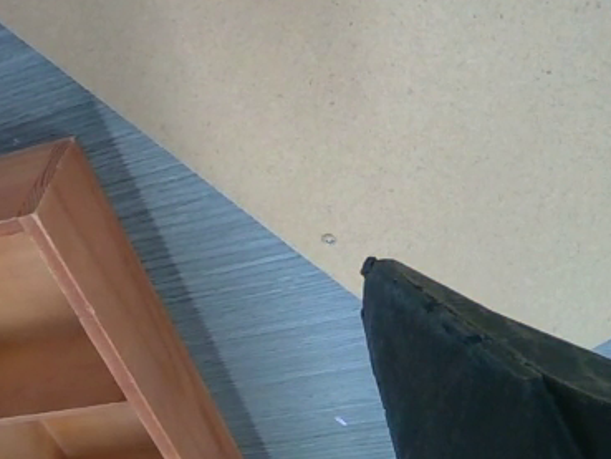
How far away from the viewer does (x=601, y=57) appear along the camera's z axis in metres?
0.235

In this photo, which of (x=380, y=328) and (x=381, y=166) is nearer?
(x=380, y=328)

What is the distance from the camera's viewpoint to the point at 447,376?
11.3cm

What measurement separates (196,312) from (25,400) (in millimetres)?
78

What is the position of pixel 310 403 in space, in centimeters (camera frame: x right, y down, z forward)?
(0.0, 7.8, 33.6)

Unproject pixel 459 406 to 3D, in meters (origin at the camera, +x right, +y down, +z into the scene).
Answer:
(0.021, 0.025, 0.109)

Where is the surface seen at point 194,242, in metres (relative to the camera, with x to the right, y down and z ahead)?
(-0.044, 0.005, 0.279)

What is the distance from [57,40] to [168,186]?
6.8cm

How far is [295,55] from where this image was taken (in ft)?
0.760

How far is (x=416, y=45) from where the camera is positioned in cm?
23.1

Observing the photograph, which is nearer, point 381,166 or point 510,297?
point 381,166

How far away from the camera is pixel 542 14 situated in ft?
0.740

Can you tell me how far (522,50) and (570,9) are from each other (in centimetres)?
1.7

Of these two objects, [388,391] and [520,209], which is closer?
[388,391]

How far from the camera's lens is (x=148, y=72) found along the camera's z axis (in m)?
0.233

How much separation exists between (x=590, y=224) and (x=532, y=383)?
200 mm

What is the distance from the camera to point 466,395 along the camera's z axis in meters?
0.107

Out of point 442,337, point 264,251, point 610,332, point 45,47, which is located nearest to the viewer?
point 442,337

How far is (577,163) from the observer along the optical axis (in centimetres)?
25.9

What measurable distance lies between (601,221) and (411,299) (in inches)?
6.63

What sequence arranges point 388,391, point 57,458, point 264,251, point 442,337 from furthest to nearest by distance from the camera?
point 57,458, point 264,251, point 388,391, point 442,337

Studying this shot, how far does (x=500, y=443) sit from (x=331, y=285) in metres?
0.195

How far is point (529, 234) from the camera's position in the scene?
0.910ft
